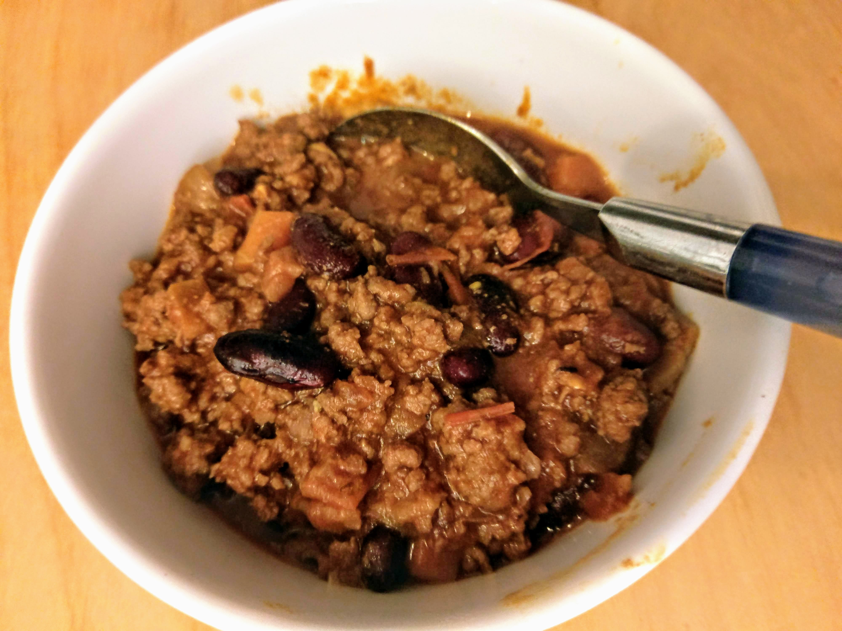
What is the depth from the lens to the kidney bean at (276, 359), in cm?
11.6
